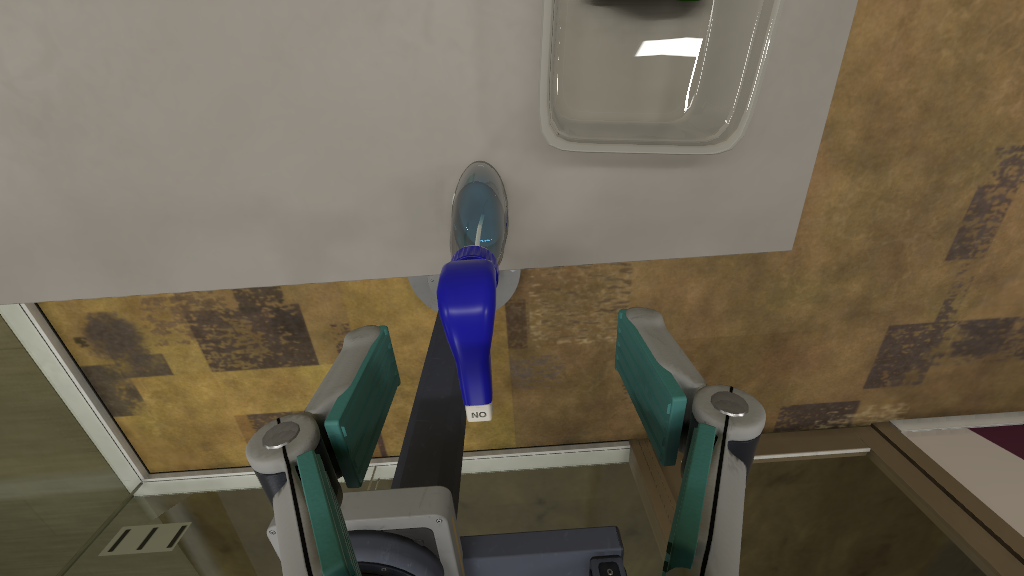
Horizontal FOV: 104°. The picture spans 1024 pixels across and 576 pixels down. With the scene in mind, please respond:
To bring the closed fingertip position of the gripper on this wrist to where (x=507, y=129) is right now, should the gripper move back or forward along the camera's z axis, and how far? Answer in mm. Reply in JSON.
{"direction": "forward", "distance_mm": 296}

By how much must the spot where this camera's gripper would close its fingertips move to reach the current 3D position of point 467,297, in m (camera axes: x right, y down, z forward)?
(-0.022, -0.018, 0.086)

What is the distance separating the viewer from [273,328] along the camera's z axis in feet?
4.568

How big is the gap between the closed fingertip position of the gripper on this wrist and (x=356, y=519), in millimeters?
299

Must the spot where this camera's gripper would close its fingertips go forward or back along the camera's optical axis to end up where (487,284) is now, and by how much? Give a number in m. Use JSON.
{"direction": "forward", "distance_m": 0.091}

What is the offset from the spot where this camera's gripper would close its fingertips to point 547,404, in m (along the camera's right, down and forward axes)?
(0.142, 0.434, 1.450)

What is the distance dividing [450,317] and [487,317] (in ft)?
0.066

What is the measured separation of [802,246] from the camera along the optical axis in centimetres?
131.9

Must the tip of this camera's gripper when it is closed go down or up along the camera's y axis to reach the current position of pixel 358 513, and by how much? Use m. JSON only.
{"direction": "down", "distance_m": 0.170}

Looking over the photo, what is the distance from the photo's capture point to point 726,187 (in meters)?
0.466

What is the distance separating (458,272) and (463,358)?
0.050 metres

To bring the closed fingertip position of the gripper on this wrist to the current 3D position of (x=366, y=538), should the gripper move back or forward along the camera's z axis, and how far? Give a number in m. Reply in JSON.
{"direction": "forward", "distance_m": 0.203}

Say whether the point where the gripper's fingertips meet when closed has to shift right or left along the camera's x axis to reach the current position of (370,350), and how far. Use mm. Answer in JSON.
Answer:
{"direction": "left", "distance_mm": 41}

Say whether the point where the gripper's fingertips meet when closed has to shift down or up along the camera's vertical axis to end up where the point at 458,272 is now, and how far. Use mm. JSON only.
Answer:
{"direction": "up", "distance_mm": 32}

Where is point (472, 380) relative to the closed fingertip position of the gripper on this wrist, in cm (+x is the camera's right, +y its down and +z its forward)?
(-2.1, 3.1, 10.4)

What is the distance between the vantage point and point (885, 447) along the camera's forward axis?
158.5 centimetres

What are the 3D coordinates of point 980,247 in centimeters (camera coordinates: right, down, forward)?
(155.8, -13.5, 134.1)

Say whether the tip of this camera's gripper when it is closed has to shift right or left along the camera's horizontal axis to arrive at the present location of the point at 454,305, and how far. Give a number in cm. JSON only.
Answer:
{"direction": "left", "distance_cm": 2.9}

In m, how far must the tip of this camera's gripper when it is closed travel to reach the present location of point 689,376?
0.057

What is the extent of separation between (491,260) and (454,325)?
6.7 centimetres
